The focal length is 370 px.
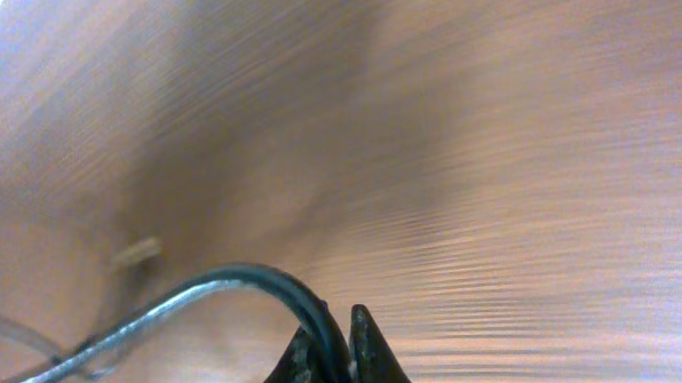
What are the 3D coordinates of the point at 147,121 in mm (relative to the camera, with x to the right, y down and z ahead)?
(-139, -50, 266)

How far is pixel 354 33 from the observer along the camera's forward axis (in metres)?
0.17

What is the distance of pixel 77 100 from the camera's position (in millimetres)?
319

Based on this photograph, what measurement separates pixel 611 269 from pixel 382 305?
9.2 cm

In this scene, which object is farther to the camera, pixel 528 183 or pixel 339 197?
pixel 339 197

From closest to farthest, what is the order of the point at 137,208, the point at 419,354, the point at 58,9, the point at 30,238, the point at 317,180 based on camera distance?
the point at 419,354
the point at 317,180
the point at 137,208
the point at 58,9
the point at 30,238

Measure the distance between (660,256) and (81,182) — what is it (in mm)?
391

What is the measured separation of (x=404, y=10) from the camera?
159 millimetres

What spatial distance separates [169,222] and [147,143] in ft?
0.20

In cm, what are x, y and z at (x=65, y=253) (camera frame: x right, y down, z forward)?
(-26.0, 5.9, 35.1)

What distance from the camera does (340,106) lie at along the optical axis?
0.590 ft

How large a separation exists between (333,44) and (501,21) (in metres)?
0.08

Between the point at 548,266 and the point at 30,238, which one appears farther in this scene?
the point at 30,238

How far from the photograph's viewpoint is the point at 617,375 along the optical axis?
0.419 feet

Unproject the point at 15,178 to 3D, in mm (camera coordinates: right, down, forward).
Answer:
(-355, -14, 405)

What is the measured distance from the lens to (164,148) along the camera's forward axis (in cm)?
25.7

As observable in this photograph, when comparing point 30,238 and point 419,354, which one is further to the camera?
point 30,238

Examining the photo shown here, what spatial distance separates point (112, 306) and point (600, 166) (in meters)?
0.35

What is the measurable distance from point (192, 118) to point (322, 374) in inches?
8.44

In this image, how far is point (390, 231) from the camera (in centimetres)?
17.0

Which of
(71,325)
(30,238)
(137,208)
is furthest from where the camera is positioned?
(30,238)

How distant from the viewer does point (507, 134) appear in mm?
141

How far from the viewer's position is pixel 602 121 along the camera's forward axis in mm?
125
